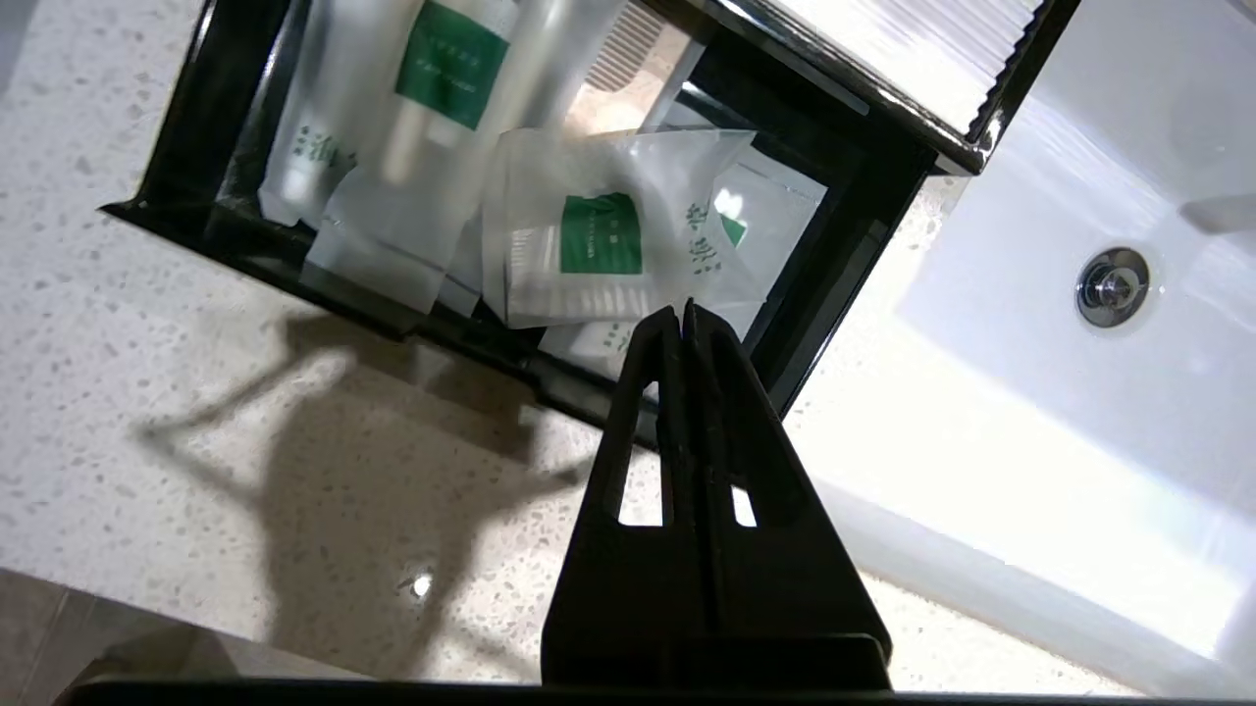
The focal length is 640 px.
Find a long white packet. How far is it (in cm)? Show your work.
Pixel: (603, 248)
Endpoints: (482, 230), (715, 219)
Apparent size = sqrt((715 - 482)^2 + (230 - 219)^2) = 233 px
Real size: about 7.9 cm
Depth = focal length * real size / apparent size = 640 * 7.9 / 233 = 21.7 cm
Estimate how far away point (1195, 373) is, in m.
0.49
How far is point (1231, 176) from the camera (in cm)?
38.3
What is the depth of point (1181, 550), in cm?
51.2
